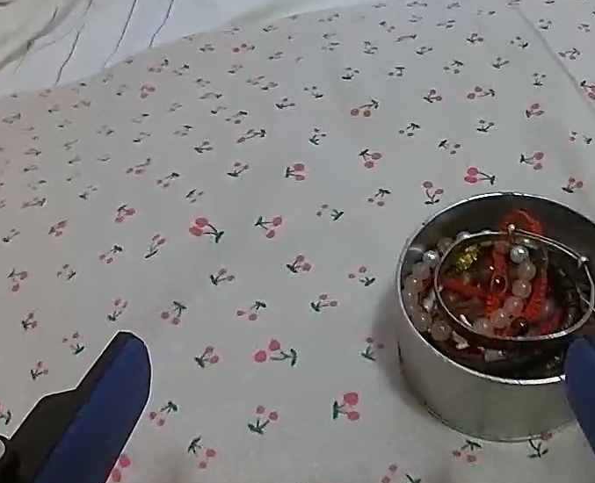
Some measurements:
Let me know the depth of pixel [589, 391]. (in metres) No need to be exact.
around 0.10 m

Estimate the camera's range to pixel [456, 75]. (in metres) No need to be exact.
around 0.35 m

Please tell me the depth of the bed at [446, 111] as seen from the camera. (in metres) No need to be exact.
around 0.34 m

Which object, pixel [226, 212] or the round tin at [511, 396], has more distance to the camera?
pixel [226, 212]

